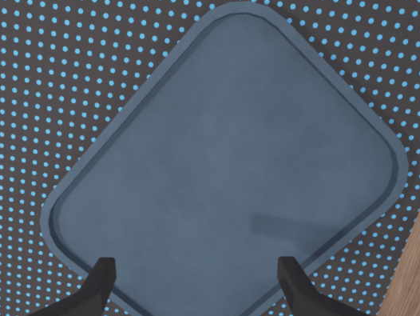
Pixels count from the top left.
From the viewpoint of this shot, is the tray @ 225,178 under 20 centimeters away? no
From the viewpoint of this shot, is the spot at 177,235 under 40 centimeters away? yes
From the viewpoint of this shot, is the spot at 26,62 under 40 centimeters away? yes
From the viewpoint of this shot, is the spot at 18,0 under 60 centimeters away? yes
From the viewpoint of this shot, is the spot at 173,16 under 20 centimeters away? no
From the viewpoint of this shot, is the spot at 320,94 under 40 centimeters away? yes
